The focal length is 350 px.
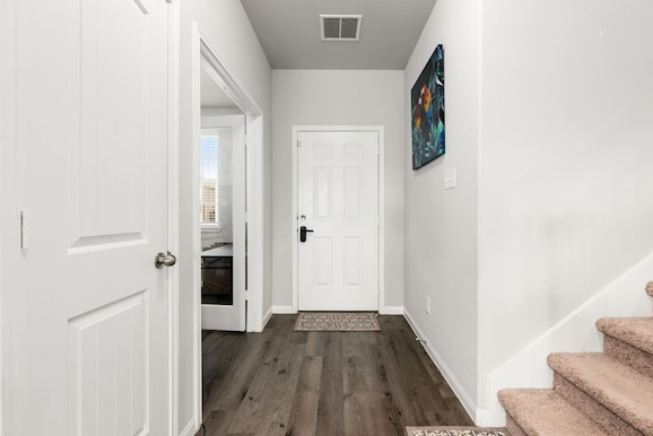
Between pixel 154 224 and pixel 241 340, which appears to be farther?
pixel 241 340

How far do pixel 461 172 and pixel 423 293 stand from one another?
4.13 ft

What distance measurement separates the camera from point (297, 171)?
149 inches

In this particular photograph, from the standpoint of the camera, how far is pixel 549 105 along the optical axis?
1761mm

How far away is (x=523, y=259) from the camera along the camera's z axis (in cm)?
176

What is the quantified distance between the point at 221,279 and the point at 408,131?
2.31m

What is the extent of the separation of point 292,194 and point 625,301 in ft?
9.37

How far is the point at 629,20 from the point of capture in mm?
1777

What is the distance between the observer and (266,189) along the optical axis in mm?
3445

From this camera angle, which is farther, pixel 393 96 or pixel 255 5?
pixel 393 96

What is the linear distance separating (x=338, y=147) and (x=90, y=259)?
2.96m

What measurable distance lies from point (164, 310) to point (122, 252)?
39cm

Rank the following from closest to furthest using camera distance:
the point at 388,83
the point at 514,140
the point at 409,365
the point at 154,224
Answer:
1. the point at 154,224
2. the point at 514,140
3. the point at 409,365
4. the point at 388,83

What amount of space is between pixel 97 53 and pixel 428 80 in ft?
7.17

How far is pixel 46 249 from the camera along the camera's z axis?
907 millimetres

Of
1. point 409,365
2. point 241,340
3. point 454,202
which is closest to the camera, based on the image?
point 454,202

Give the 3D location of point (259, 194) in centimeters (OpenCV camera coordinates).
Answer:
(-60, -21, 321)

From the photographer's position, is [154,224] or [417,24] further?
[417,24]

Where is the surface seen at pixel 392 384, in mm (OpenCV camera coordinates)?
(420, 1050, 2224)

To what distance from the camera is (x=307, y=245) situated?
12.4ft

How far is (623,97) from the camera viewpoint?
5.89ft

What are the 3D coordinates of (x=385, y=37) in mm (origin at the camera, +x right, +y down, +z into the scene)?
(521, -1573, 3036)

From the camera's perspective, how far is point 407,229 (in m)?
3.59
